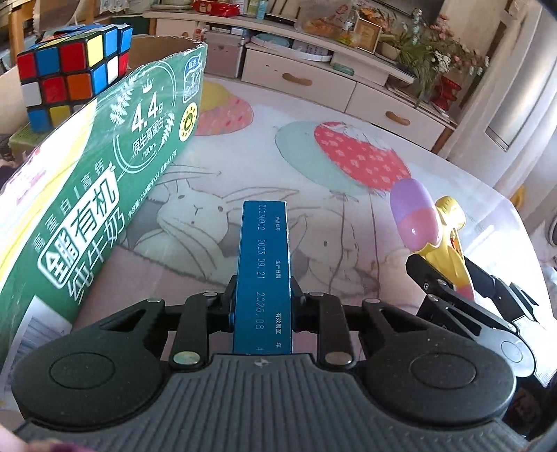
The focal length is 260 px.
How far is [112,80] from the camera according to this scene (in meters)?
0.10

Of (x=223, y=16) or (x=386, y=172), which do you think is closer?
(x=386, y=172)

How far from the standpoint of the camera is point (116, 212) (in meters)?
0.14

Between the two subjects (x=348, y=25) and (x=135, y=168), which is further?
(x=348, y=25)

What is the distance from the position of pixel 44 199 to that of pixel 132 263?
0.282ft

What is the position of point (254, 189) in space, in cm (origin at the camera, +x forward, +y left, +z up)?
(21.8, 0.9, 2.6)

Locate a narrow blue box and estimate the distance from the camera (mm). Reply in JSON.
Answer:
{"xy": [263, 264], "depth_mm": 114}

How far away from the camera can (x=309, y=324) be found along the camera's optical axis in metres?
0.10

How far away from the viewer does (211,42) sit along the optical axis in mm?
972

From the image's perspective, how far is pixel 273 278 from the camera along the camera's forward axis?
110 millimetres

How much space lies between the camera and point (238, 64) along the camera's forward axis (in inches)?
40.84

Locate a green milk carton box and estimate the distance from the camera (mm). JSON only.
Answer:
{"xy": [87, 195], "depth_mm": 106}

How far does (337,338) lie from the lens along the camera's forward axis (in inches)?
2.66

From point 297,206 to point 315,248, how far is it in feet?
0.14

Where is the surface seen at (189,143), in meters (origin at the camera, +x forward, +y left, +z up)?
(0.239, 0.075, 0.077)

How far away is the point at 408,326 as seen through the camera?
0.07 metres

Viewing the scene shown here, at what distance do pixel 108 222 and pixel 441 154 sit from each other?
57.22 inches

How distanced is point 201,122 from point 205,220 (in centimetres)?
13.9

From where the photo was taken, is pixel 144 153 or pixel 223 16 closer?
pixel 144 153
